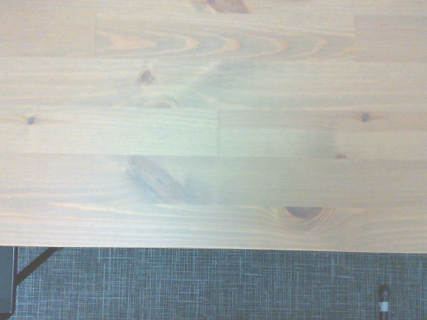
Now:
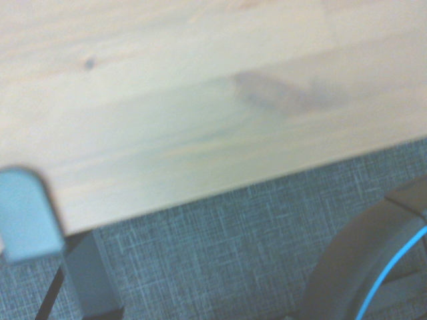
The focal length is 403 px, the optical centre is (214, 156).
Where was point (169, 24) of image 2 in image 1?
[95, 107]
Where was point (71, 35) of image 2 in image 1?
[24, 97]
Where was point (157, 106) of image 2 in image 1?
[67, 163]
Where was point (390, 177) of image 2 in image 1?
[366, 267]
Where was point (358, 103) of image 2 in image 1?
[217, 205]
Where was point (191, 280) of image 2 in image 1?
[151, 299]
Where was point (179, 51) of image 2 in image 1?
[97, 128]
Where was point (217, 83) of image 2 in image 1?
[117, 158]
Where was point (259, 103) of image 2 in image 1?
[143, 182]
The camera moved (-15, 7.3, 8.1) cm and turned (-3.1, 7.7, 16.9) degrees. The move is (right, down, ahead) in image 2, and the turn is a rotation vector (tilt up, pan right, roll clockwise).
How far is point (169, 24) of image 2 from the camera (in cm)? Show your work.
Same point in image 1: (95, 107)
Lens distortion: small
With the camera's turn undone = (95, 107) rotated by (3.1, -7.7, -16.9) degrees = (20, 129)
Parallax in x = 20 - 169 = -149 px
Pixels from centre = 20 - 214 = -194 px
Depth = (focal length × move right - pixels from centre × move ahead) / parallax = (403 × (-15) - (-194) × 8.1) / (-149) = (-6045 - (-1571.4)) / (-149) = -4473.6 / (-149) = 30.0 cm
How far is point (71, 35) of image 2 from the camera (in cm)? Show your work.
Same point in image 1: (24, 97)
Lens distortion: small
With the camera's turn undone = (24, 97) rotated by (3.1, -7.7, -16.9) degrees = (-61, 141)
Parallax in x = -61 - 71 = -132 px
Pixels from centre = -61 - 214 = -275 px
Depth = (focal length × move right - pixels from centre × move ahead) / parallax = (403 × (-15) - (-275) × 8.1) / (-132) = (-6045 - (-2227.5)) / (-132) = -3817.5 / (-132) = 28.9 cm
